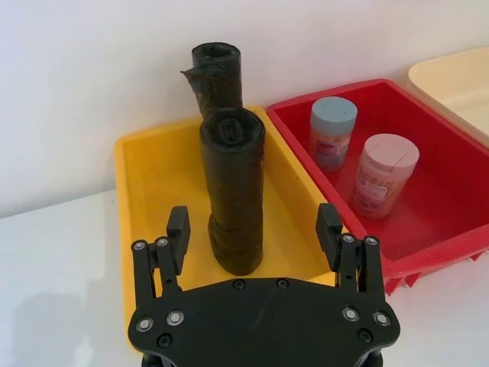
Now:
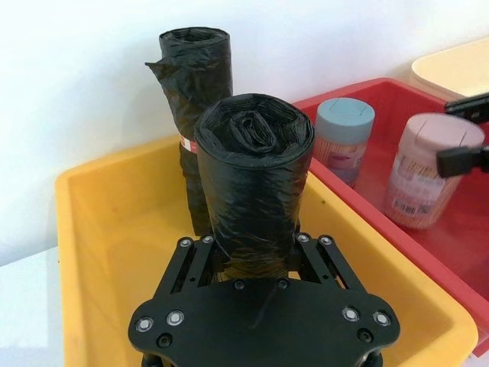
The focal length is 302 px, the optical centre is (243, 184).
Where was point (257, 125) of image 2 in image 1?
[234, 127]
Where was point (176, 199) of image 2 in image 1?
[199, 164]
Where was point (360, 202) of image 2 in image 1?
[323, 181]
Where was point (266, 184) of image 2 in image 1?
[231, 164]
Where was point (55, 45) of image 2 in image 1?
[121, 51]
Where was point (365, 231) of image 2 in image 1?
[319, 201]
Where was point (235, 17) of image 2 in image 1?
[252, 30]
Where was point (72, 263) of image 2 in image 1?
[125, 200]
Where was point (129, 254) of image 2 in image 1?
[161, 201]
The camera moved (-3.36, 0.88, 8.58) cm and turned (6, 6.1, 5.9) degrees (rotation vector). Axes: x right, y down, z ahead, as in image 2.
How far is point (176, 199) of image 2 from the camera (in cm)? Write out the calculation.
Same point in image 1: (199, 164)
Lens distortion: small
Without the rotation = (199, 164) rotated by (-6, -6.1, -5.9) degrees = (165, 202)
Parallax in x = 165 − 176 = -11 px
Pixels from centre = 165 − 243 = -78 px
Depth = (focal length × move right − pixels from centre × move ahead) / parallax = (302 × (-3.36) − (-78) × 8.58) / (-11) = (-1014.72 − (-669.24)) / (-11) = -345.48 / (-11) = 31.4 cm
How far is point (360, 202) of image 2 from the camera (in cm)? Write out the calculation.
Same point in image 1: (323, 181)
Lens distortion: small
Without the rotation = (323, 181) rotated by (-6, -6.1, -5.9) degrees = (291, 206)
Parallax in x = 291 − 360 = -69 px
Pixels from centre = 291 − 243 = 48 px
Depth = (focal length × move right − pixels from centre × move ahead) / parallax = (302 × (-3.36) − 48 × 8.58) / (-69) = (-1014.72 − 411.84) / (-69) = -1426.56 / (-69) = 20.7 cm
